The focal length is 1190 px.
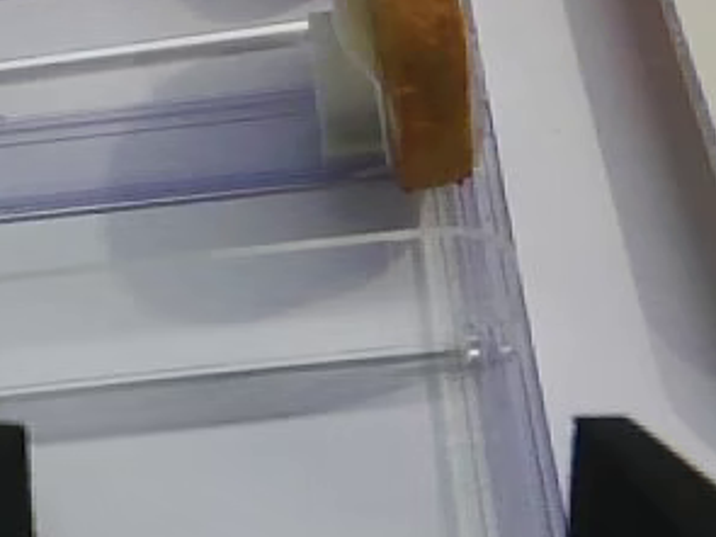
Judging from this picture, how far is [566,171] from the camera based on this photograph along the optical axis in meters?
0.342

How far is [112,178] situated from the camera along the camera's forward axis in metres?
0.351

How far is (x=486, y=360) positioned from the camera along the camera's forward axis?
0.311 meters

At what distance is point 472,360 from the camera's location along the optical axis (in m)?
0.312

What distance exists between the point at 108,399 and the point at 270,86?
0.369 ft

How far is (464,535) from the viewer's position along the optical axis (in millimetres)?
287

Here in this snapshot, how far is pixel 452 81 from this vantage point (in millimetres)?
271

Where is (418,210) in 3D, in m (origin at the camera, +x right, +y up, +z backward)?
(0.017, 0.017, -0.337)

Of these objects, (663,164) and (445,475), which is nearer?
(445,475)

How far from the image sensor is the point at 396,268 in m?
0.328

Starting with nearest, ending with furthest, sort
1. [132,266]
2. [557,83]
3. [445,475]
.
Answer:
[445,475]
[132,266]
[557,83]

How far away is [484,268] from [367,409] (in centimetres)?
5.2

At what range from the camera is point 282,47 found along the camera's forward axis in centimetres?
37.5

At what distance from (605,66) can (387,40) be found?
11.9cm

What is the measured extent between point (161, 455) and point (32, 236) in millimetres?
82

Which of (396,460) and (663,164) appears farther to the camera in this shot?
(663,164)

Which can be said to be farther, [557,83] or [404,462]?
[557,83]

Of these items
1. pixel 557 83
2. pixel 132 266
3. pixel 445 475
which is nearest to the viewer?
pixel 445 475

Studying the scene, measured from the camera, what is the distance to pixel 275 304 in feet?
1.065

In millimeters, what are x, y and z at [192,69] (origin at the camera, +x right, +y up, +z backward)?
(-52, 63, -373)

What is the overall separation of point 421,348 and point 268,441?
0.047m

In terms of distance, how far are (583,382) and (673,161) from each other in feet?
0.247

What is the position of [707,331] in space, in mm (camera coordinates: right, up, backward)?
(89, -16, -312)
